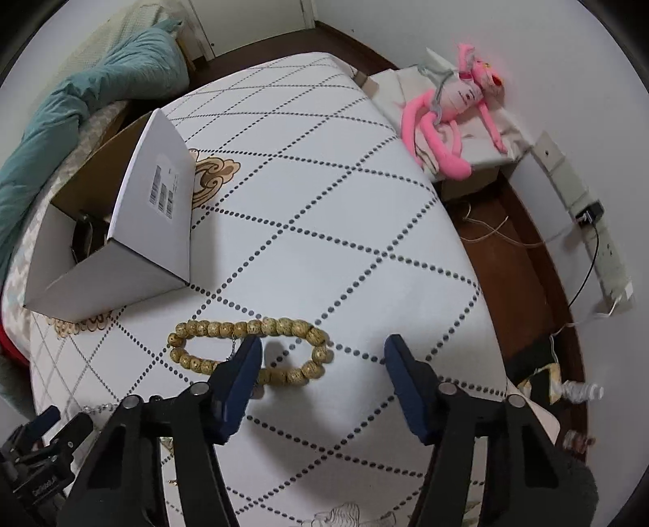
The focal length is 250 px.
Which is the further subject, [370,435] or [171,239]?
[171,239]

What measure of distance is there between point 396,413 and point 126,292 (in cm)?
18.4

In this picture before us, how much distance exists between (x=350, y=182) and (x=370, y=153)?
0.032 meters

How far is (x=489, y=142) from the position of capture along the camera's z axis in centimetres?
44.6

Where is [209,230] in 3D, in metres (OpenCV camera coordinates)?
(-0.080, -0.032, 0.161)

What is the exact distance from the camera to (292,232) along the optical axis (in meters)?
0.151

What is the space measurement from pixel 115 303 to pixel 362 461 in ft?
0.651

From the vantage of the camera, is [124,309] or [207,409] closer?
[207,409]

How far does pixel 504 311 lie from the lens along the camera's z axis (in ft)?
1.680

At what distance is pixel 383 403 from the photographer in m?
0.114

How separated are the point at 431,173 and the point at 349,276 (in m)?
0.423

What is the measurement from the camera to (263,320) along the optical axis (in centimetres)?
13.4

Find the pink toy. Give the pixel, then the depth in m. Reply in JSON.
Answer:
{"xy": [454, 109], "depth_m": 0.456}

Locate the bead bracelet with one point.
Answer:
[253, 328]

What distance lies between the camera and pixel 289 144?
0.582 feet

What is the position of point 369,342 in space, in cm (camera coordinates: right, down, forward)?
(2.4, 3.5, 12.5)

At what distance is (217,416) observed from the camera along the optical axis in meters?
0.065

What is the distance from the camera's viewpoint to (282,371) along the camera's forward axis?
0.124 metres

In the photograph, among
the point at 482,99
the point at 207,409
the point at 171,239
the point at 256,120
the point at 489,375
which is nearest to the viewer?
the point at 207,409
